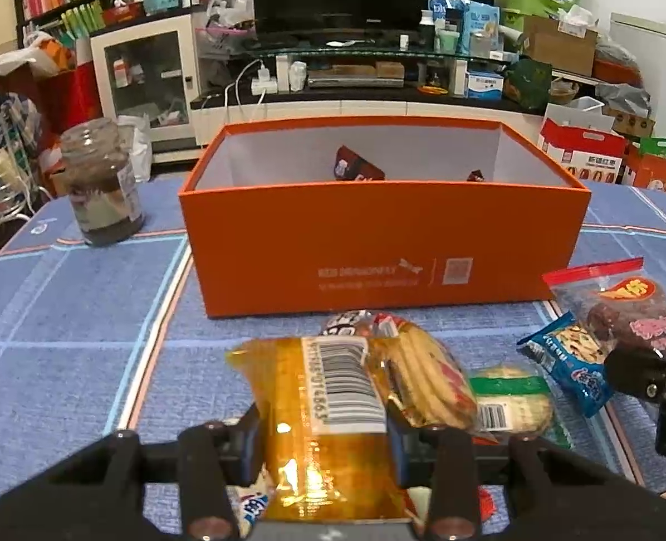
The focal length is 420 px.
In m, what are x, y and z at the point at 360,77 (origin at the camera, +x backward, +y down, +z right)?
(-1.417, -0.713, 0.098)

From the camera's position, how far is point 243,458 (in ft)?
0.306

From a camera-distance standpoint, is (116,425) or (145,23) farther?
(145,23)

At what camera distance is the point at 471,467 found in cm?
7.7

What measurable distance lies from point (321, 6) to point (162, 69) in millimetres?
688

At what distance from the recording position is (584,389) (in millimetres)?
208

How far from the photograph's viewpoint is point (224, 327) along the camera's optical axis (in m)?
0.290

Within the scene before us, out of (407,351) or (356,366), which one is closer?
(356,366)

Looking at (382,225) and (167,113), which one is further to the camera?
(167,113)

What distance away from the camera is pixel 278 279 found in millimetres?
276

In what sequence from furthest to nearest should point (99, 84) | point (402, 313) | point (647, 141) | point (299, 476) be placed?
point (99, 84)
point (647, 141)
point (402, 313)
point (299, 476)

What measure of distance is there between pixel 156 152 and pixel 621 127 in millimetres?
1857

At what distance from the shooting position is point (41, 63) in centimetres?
109.2

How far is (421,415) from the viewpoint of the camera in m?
0.180

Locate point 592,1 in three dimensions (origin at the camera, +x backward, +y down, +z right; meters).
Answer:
(-1.400, -1.345, 1.243)

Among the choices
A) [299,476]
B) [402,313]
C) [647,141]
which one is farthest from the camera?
[647,141]

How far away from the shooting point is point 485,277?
0.286 meters

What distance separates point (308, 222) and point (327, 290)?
0.054 meters

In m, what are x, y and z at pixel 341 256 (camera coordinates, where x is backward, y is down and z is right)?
(-0.268, -0.009, 0.005)

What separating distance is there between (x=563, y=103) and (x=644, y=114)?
378 mm

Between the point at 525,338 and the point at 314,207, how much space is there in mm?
164

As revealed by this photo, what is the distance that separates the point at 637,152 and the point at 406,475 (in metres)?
1.755

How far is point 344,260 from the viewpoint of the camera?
270 mm
